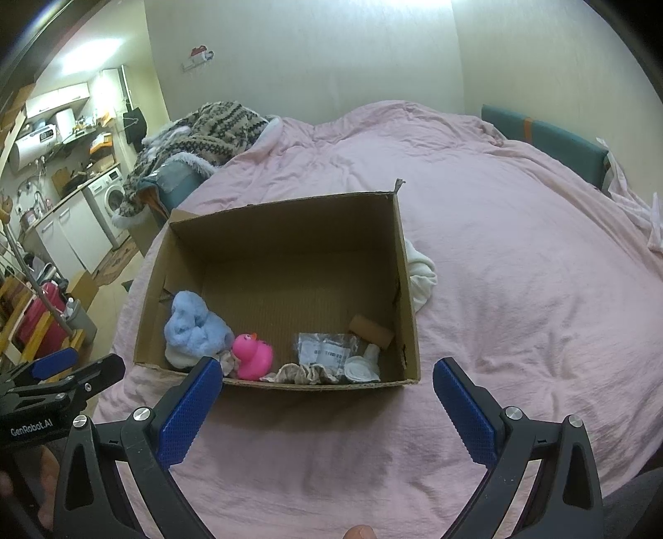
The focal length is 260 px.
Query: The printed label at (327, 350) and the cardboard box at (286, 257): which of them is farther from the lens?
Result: cardboard box
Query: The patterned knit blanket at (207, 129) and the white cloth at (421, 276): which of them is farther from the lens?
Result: patterned knit blanket
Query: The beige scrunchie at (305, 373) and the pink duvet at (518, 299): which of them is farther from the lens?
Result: pink duvet
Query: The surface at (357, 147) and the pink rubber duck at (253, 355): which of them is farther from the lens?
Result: surface at (357, 147)
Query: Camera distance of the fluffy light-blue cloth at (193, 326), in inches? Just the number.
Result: 10.2
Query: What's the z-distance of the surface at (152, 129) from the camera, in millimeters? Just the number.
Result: 2206
